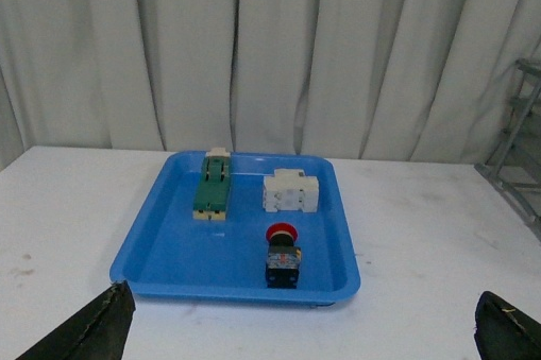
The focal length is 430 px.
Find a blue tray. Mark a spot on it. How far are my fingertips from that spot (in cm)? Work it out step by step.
Where the fingertips would meet: at (296, 287), depth ≈ 10.2 cm
Blue tray: at (175, 256), depth ≈ 51.5 cm
Forward = object depth - fingertip depth = 51.5 - 10.2 = 41.3 cm
Right of the fingertips ≈ -11.0 cm
Down from the fingertips ≈ 4.9 cm
Total distance = sqrt(forward^2 + right^2 + down^2) = sqrt(41.3^2 + (-11.0)^2 + 4.9^2) = 43.0 cm
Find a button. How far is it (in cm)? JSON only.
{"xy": [282, 254], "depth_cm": 47.4}
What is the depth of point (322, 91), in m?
0.666
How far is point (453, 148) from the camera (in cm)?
72.5
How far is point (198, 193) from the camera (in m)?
0.585
